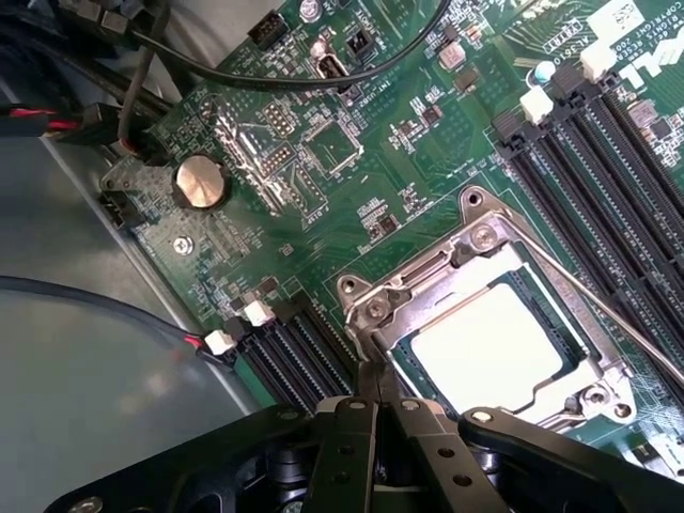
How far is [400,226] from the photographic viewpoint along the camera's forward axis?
155mm

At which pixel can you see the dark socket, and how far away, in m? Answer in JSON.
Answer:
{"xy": [599, 390], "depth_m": 0.146}

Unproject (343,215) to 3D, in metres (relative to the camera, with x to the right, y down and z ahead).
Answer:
(0.001, -0.017, 0.158)

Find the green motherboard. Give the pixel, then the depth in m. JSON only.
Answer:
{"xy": [428, 159], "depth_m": 0.149}

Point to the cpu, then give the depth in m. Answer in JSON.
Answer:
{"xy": [486, 347], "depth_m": 0.150}

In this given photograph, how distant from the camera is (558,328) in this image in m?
0.146

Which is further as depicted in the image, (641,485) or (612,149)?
(612,149)

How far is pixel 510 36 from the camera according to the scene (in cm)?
13.8

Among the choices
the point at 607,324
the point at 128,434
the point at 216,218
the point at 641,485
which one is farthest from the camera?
the point at 216,218

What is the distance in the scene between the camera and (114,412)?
125 millimetres

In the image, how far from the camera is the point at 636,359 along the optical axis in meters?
0.147

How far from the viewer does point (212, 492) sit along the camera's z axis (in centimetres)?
8.4

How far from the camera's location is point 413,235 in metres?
0.155

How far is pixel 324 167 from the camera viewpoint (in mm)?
157

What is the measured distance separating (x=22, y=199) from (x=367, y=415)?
0.438ft

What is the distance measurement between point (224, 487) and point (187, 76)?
15.9cm

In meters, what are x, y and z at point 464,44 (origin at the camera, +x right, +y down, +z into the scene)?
(0.042, -0.073, 0.141)

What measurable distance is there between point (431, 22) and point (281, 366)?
133mm

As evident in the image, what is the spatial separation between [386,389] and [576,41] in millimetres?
127

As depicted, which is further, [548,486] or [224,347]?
[224,347]
